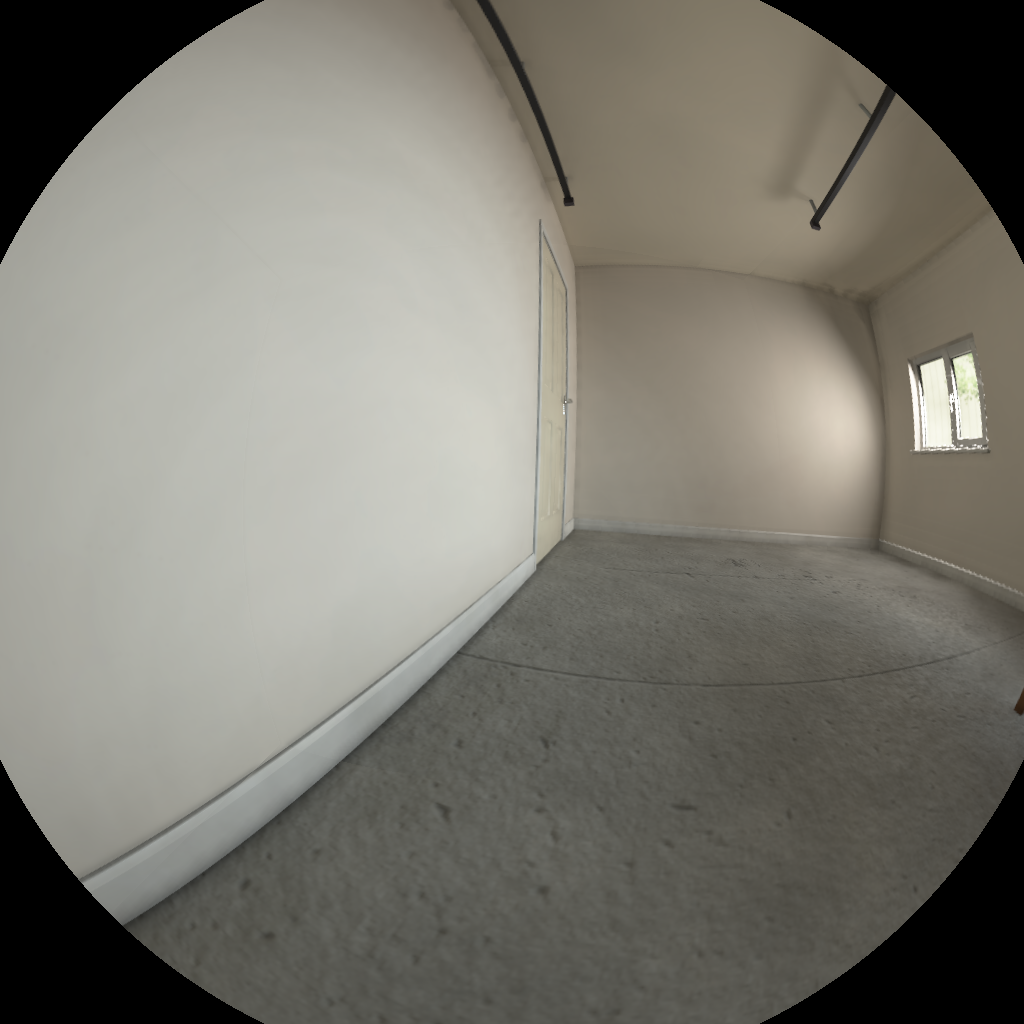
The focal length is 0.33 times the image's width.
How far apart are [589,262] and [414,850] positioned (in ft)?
12.563

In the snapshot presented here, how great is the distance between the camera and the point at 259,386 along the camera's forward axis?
343 mm

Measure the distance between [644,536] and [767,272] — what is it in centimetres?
290.7

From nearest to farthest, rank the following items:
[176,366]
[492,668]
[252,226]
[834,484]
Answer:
[176,366], [252,226], [492,668], [834,484]

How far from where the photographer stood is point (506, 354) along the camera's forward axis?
3.917ft

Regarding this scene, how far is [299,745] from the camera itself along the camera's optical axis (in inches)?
15.27

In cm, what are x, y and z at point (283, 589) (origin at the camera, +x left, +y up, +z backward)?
(32.8, -11.1, -40.8)

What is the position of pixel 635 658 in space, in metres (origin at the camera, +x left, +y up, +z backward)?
(-0.361, -0.428, -0.895)

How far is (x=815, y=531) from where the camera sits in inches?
91.09

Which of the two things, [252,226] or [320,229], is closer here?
[252,226]

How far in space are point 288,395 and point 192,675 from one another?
1.295ft

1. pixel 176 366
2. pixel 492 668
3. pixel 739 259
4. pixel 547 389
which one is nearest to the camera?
pixel 176 366

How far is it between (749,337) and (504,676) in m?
3.340

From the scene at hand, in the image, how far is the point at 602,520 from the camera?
2.974 m

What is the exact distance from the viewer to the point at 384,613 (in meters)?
0.641

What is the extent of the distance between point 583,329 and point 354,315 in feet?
9.375

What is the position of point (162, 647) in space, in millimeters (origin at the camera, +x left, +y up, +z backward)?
(394, -153, -218)

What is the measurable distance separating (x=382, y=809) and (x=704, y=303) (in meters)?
3.732

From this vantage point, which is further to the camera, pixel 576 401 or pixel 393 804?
pixel 576 401

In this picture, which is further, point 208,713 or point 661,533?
point 661,533

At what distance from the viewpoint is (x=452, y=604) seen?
0.930 m

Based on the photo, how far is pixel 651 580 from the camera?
1.608 metres

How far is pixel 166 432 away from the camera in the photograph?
22.8 centimetres
